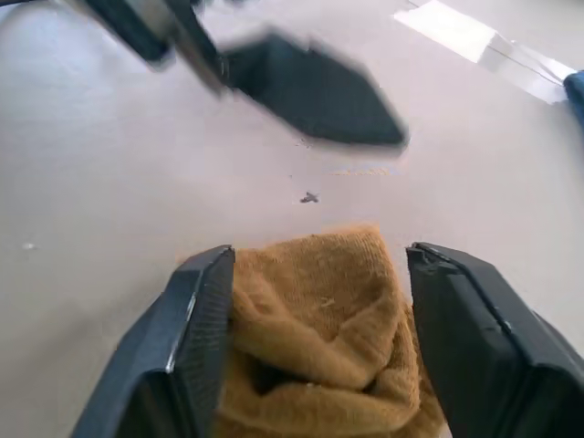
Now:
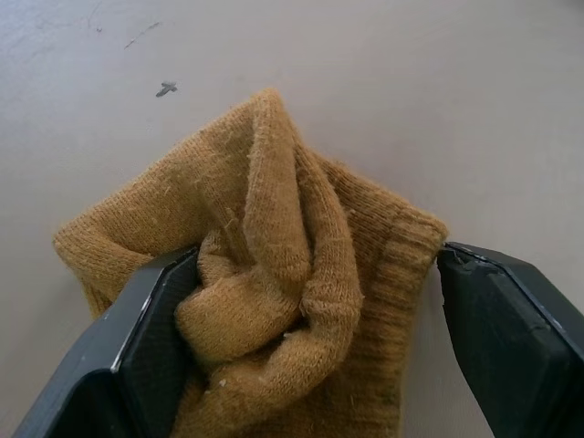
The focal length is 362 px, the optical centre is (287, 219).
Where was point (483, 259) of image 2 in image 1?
on the gripper
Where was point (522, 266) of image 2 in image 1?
on the gripper
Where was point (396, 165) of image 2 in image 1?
hidden
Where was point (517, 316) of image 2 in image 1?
on the gripper
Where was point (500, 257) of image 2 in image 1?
on the gripper
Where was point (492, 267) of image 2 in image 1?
on the gripper
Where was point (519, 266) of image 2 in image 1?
on the gripper
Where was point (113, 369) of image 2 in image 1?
on the gripper
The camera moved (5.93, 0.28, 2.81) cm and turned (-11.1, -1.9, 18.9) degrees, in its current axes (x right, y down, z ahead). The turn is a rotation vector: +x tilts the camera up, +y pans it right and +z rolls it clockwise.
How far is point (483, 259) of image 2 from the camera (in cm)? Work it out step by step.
In image 1: it moves with the camera, so can't triangulate
Depth ≈ 7.9 cm
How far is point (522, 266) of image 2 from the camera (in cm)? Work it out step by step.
In image 1: it moves with the camera, so can't triangulate
Depth ≈ 7.2 cm
